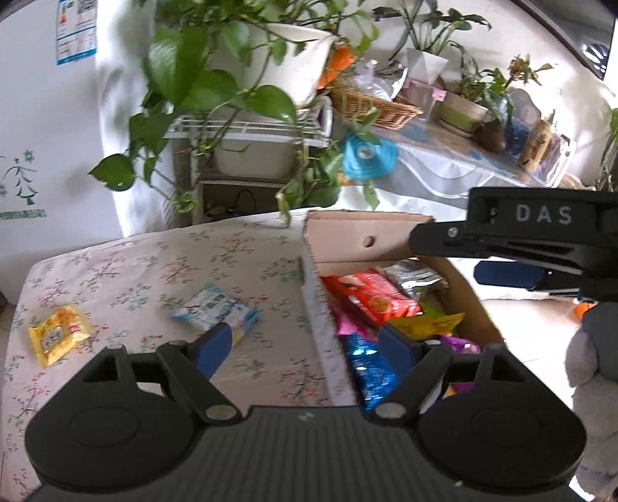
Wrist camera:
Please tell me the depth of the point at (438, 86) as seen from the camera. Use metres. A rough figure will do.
Approx. 0.60 metres

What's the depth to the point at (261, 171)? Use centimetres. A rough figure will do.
Approx. 65 centimetres

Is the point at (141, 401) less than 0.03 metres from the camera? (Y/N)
N

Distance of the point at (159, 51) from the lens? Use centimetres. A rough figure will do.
Approx. 19 centimetres

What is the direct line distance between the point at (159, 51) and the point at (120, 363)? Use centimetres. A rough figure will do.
Approx. 27 centimetres

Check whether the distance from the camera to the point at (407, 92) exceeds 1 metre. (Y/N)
N

